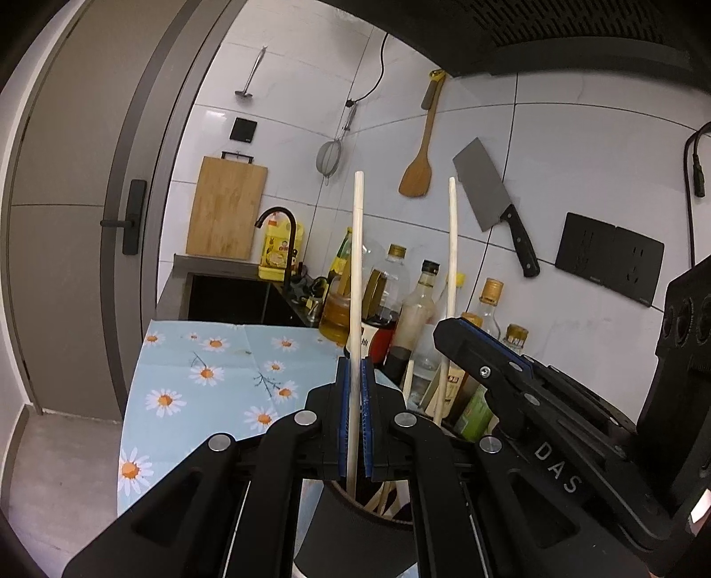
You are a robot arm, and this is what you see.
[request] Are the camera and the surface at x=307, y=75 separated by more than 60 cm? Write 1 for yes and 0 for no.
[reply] 1
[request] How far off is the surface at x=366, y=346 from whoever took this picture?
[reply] 56.1 cm.
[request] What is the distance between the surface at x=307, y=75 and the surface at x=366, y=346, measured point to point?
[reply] 107.2 cm.
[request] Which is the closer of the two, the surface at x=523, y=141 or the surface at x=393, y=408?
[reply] The surface at x=393, y=408.
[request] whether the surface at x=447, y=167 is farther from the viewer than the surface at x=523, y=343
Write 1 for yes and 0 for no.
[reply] 1
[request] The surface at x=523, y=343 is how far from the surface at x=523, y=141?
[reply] 35.7 cm.
